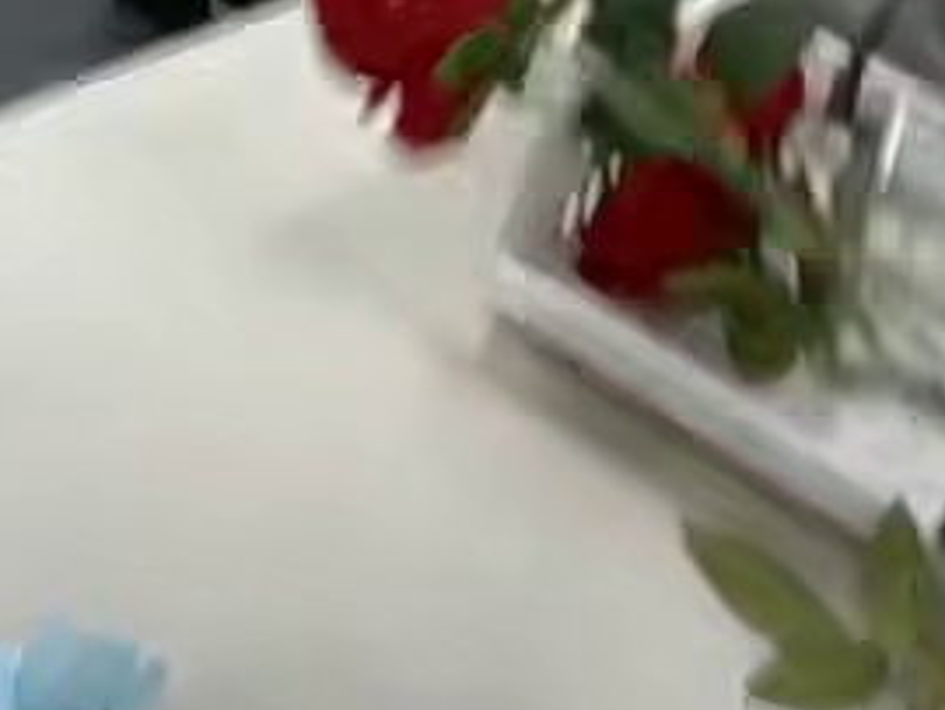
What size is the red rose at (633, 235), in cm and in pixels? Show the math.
Real size ≈ 8.1 cm
Endpoints: (578, 264), (724, 189)
Apparent size = √((724 - 578)² + (264 - 189)²) = 164 px
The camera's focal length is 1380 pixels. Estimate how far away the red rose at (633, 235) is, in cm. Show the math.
Distance = focal length · real size / apparent size = 1380 · 8.1 / 164 = 68.2 cm
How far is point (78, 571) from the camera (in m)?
0.474
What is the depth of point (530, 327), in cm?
67.4
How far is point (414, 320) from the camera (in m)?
0.651
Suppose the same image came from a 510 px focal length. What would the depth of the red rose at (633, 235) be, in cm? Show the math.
Distance = focal length · real size / apparent size = 510 · 8.1 / 164 = 25.2 cm
